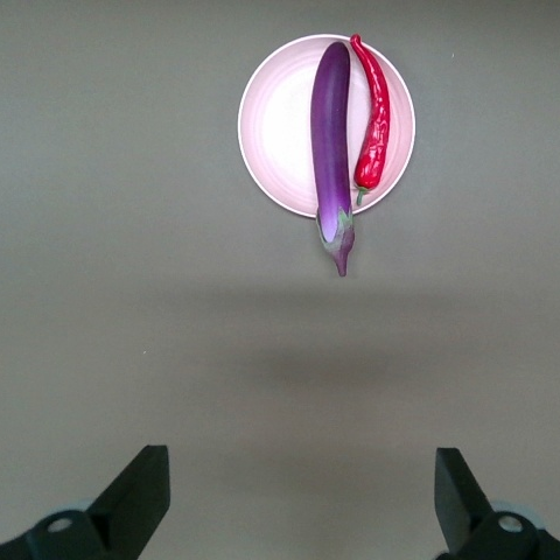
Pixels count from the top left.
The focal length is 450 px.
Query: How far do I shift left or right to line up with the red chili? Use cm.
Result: Right: 5.2 cm.
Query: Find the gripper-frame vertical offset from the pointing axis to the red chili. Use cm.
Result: Up: 16.9 cm.
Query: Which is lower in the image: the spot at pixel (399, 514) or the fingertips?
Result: The spot at pixel (399, 514).
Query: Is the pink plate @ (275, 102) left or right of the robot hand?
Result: Left.
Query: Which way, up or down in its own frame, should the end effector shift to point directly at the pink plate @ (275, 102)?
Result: Up.
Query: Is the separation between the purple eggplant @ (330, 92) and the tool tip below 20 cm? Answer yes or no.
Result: No.
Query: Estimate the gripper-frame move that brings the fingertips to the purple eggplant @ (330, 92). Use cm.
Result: Right: 0.8 cm / up: 23.7 cm / forward: 33.5 cm.
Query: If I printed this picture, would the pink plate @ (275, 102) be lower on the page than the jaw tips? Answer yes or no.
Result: No.
